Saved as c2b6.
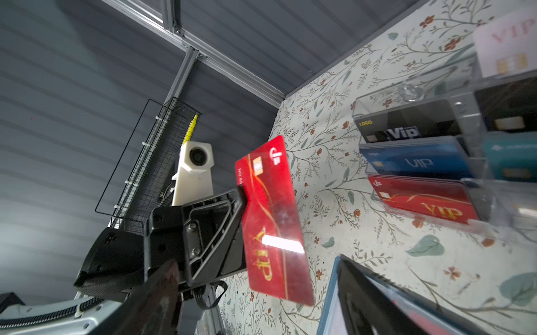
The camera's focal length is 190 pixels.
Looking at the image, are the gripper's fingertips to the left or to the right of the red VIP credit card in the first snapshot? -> left
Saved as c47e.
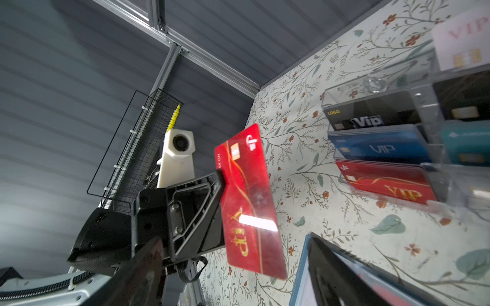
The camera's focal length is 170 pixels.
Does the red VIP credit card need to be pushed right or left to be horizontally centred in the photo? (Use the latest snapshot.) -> left
